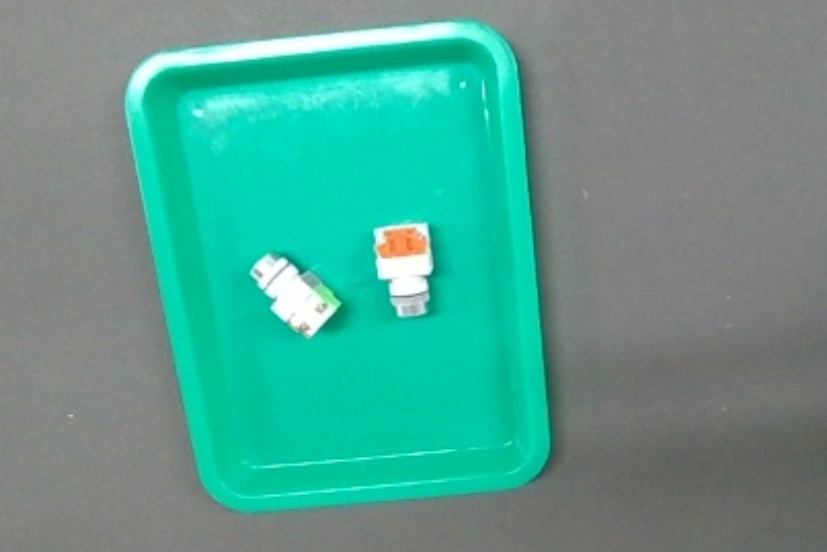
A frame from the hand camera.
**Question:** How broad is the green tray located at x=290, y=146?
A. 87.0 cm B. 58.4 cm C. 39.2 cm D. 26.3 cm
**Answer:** D

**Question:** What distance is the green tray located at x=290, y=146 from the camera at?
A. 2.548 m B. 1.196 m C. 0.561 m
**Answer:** C

